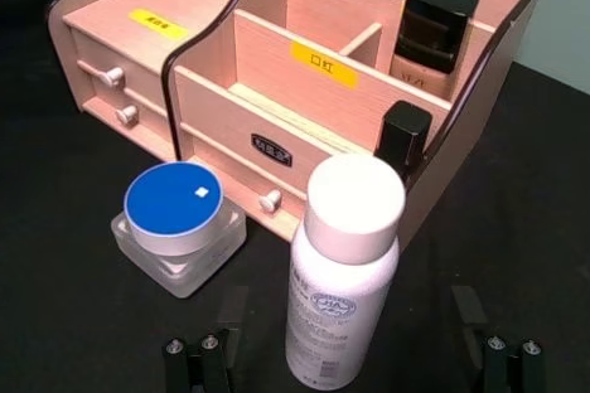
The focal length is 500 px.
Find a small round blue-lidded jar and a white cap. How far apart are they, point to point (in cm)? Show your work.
Small round blue-lidded jar: at (173, 200), depth ≈ 27.6 cm
White cap: at (356, 192), depth ≈ 17.6 cm
Offset in the image plane ≈ 9.7 cm
Depth offset = 27.6 - 17.6 = 10.0 cm
Total distance = √(offset in the image plane² + depth offset²) = √(9.7² + 10.0²) = 13.9 cm
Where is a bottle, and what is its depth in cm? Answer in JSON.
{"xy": [344, 252], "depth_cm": 17.6}
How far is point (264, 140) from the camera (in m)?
0.289
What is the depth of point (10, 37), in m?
0.462
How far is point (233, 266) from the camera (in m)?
0.311
